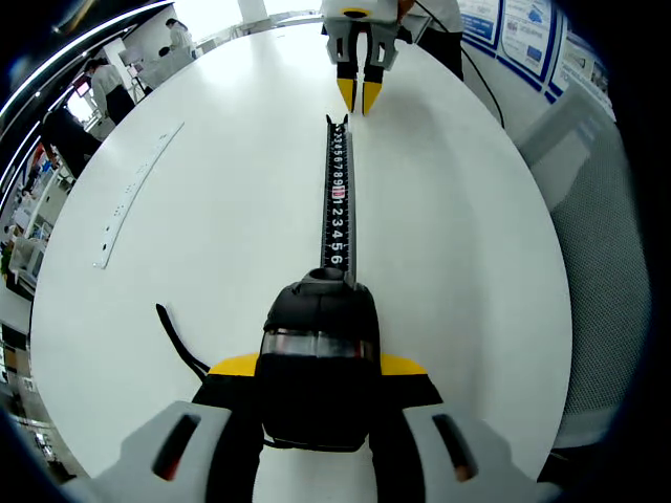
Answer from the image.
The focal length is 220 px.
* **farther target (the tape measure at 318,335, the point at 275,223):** point at 275,223
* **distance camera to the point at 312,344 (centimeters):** 6.7
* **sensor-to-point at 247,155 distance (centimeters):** 22.6
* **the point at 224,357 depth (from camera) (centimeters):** 14.0
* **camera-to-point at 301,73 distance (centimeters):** 33.3
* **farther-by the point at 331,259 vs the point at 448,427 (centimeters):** 11.5
